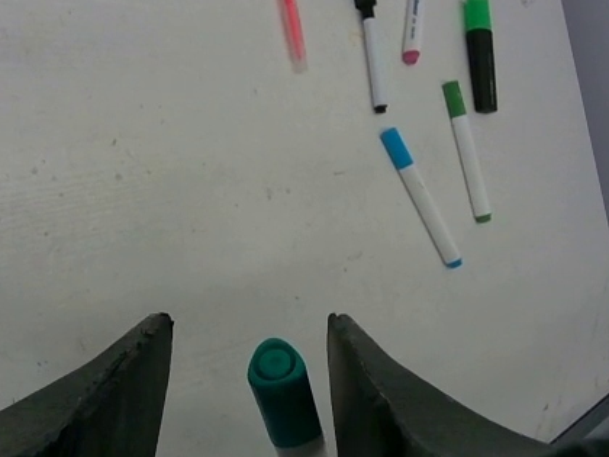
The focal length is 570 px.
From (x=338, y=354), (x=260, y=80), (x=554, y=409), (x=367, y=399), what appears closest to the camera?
(x=367, y=399)

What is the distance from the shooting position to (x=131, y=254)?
11.56 inches

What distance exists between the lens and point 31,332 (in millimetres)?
259

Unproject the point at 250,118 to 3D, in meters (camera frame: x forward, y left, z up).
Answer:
(0.353, 0.034, 0.069)

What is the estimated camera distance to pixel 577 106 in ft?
2.084

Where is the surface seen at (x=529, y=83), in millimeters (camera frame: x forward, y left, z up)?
(574, -227, 146)

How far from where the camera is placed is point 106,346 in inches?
11.01

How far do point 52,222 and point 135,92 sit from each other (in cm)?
8.6

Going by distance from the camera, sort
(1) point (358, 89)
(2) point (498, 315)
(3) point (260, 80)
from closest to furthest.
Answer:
(3) point (260, 80), (1) point (358, 89), (2) point (498, 315)

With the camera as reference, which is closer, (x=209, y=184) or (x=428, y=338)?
(x=209, y=184)

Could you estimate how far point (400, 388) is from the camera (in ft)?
0.317

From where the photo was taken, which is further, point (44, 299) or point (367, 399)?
point (44, 299)

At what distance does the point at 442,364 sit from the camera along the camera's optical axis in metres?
0.438

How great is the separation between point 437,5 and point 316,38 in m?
0.155

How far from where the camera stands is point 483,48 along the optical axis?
50.6 cm

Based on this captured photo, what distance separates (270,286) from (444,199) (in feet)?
0.616

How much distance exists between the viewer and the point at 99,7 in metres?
0.299

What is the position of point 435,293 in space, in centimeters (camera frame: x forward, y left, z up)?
(44.2, -10.2, -5.1)

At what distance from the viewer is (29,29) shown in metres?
0.275

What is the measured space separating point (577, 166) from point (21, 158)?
557 mm

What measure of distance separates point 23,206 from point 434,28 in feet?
1.203

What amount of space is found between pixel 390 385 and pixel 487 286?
1.357 feet

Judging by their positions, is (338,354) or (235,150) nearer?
(338,354)
